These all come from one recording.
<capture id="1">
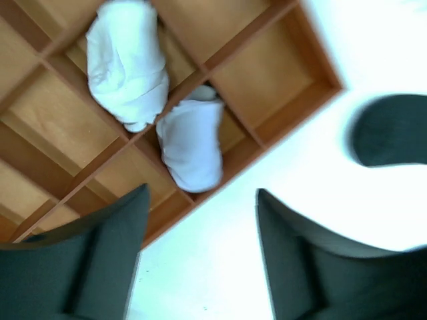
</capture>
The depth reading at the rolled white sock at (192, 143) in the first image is 221mm.
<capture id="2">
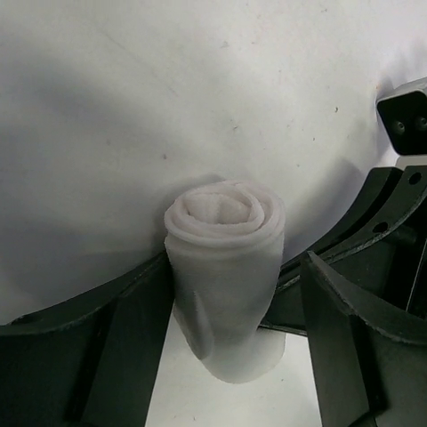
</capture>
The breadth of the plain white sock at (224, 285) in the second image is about 43mm.
